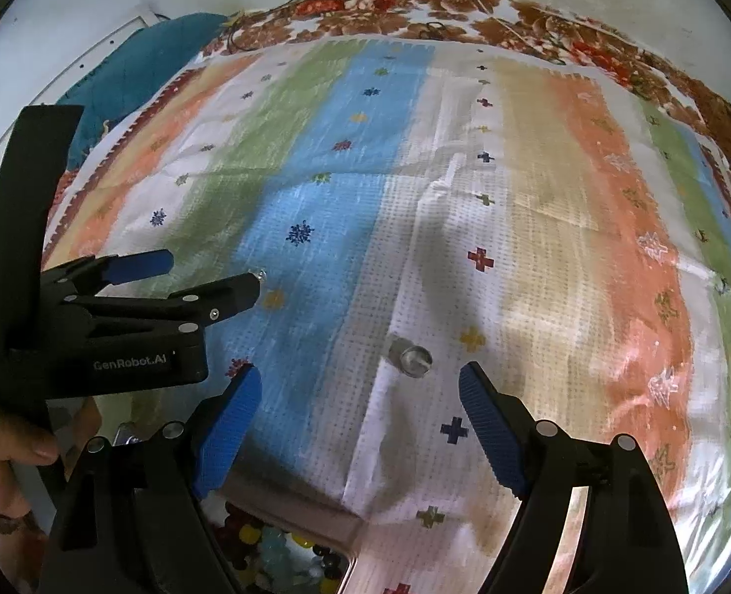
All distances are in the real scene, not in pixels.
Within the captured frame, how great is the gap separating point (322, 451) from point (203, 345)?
115 mm

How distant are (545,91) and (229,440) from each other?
1.685ft

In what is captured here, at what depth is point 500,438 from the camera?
8.1 centimetres

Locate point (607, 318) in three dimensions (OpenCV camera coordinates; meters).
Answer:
(0.183, 0.017, 0.176)

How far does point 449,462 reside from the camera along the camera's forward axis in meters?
0.153

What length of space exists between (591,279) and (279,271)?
24.4cm

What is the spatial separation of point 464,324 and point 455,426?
0.065 meters

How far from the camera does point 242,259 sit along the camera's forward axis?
0.779 feet

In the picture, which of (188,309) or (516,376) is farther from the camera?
(516,376)

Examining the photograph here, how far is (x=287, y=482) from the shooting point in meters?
0.160

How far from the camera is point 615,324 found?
17.3 centimetres

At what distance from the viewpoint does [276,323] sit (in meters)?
0.209

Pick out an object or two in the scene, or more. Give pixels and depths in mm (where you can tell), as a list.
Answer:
- striped cloth (588, 245): 200 mm
- silver ring (412, 357)
- jewelry box (286, 563)

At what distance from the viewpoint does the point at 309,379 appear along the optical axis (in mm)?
188

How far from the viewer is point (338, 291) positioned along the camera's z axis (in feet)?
0.697

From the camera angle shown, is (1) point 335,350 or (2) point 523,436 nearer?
(2) point 523,436

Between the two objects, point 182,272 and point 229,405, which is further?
point 182,272

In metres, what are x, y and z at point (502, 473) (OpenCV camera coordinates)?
(0.041, 0.054, 0.074)
